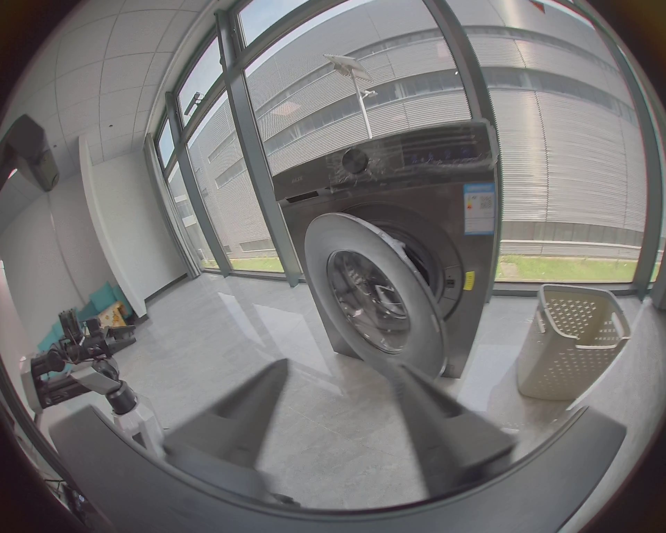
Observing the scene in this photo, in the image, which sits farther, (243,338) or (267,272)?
(267,272)

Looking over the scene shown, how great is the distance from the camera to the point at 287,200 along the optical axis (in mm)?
532

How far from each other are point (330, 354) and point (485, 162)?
947mm

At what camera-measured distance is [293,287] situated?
5.403 feet

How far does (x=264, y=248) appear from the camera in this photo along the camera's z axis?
1.837 m

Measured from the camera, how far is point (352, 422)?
0.538 metres

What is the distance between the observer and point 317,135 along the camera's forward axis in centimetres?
101.3

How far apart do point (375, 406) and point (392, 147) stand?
82.9cm

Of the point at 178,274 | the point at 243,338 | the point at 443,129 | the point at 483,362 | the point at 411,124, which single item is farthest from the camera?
the point at 178,274

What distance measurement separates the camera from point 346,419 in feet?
1.822

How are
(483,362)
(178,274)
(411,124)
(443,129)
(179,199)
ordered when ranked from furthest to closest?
(178,274), (179,199), (411,124), (483,362), (443,129)

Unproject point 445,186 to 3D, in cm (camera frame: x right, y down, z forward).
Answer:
(22.9, -16.4, 31.7)

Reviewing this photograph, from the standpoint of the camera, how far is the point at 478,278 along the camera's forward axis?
14.39 inches

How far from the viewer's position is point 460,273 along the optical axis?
388 millimetres

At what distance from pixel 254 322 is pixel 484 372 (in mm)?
1425

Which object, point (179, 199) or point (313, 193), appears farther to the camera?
point (179, 199)

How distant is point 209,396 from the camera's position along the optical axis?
719 mm

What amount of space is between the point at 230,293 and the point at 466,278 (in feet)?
7.036

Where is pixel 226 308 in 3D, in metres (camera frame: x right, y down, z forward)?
(-1.042, 0.412, 1.577)

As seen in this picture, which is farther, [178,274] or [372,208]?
[178,274]

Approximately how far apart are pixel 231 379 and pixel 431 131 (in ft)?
4.245

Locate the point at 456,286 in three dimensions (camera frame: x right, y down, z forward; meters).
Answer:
(0.315, 0.052, 0.408)

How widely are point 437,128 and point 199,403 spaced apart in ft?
4.699
